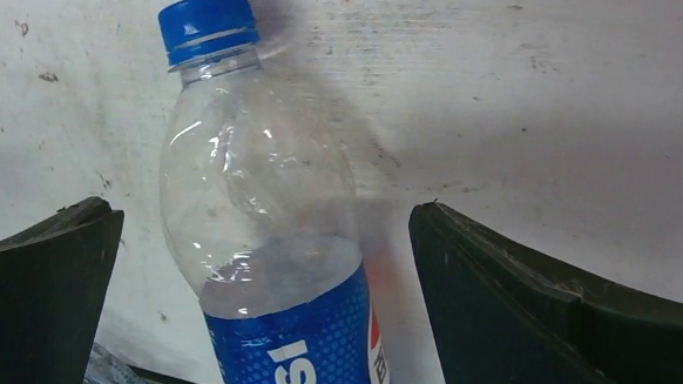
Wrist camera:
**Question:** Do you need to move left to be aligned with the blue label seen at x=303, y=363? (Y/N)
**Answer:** N

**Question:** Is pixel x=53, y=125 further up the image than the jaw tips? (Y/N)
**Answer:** Y.

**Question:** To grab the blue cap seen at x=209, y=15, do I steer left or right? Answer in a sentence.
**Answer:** The side of the gripper that the blue cap seen at x=209, y=15 is on is the left.

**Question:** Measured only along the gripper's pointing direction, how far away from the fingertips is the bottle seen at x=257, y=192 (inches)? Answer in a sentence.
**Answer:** The axial distance from the jaws to the bottle seen at x=257, y=192 is 0.5 in.

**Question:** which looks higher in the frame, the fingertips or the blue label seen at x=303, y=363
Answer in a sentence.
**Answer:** In the frame, the fingertips appear higher than the blue label seen at x=303, y=363.

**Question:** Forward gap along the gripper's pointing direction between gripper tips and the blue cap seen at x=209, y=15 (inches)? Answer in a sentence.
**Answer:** Along the gripper's pointing direction, the blue cap seen at x=209, y=15 lies ahead of the fingertips by 1.9 in.

